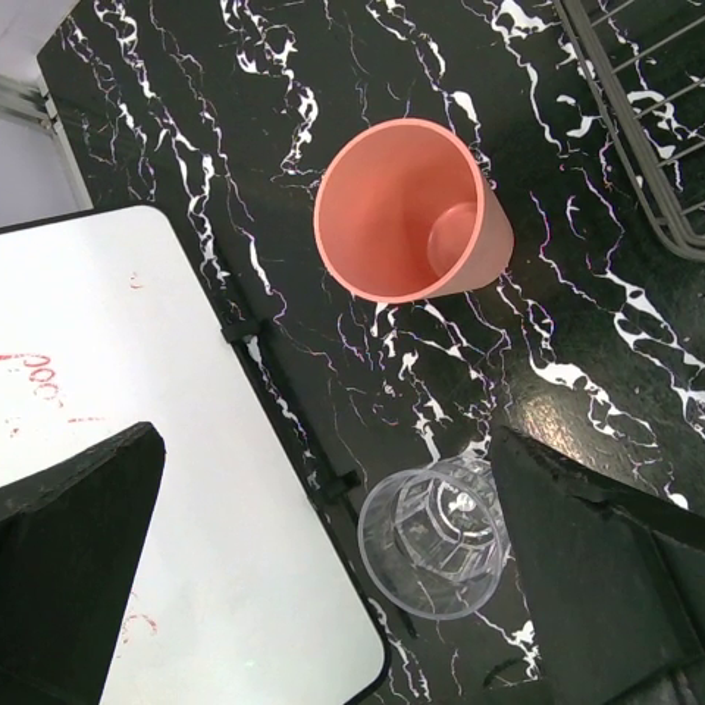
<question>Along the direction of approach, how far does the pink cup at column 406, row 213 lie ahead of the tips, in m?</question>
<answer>0.225 m.</answer>
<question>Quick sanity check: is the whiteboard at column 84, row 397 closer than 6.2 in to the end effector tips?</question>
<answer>No.</answer>
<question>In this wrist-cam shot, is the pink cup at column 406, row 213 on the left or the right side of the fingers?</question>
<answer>Right.</answer>
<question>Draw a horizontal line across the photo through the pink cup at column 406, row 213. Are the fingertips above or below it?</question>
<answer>Below.</answer>
